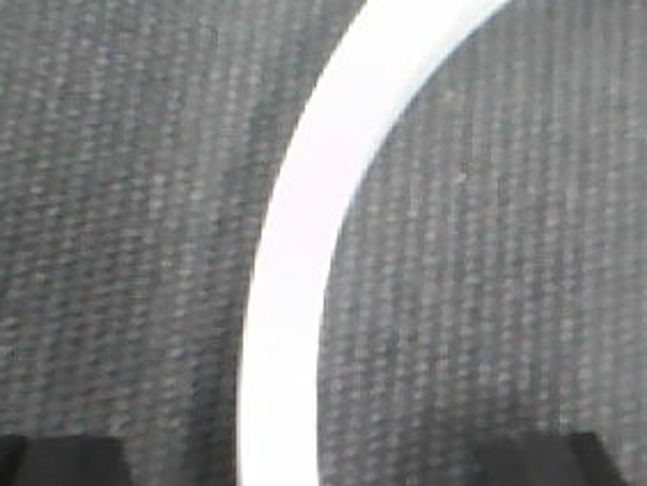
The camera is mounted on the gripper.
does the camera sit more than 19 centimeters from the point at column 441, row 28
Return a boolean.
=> False
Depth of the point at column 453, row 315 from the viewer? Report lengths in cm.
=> 13.9
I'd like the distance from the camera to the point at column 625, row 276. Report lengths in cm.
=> 14.2
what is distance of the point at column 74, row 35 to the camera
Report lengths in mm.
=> 144
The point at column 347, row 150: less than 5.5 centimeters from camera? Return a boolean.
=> False
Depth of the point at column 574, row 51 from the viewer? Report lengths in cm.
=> 14.9
